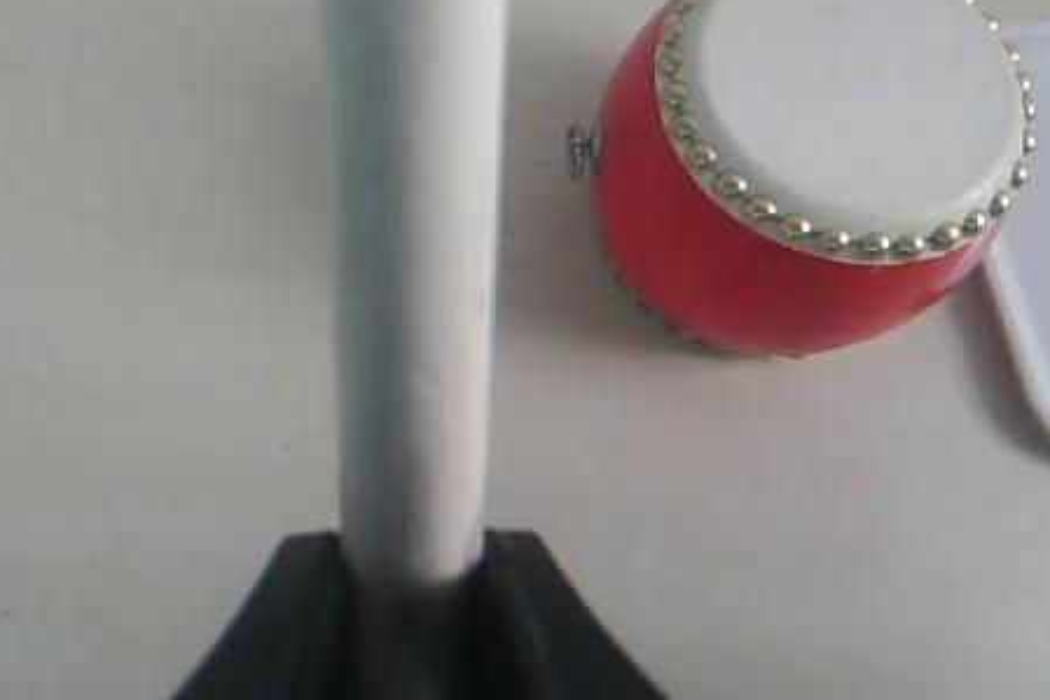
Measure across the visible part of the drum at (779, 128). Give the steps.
Real size ≈ 13.1 cm
Endpoints: (641, 30), (973, 265)
Size in the image = √((973 − 641)² + (265 − 30)²) = 407 px
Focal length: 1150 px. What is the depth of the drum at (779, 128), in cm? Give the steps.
Distance = focal length × real size ÷ size in the image = 1150 × 13.1 ÷ 407 = 37.0 cm
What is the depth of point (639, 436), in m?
0.426
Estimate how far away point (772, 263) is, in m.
0.361
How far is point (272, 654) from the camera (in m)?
0.091
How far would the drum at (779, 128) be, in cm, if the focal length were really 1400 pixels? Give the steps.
Distance = focal length × real size ÷ size in the image = 1400 × 13.1 ÷ 407 = 45.1 cm
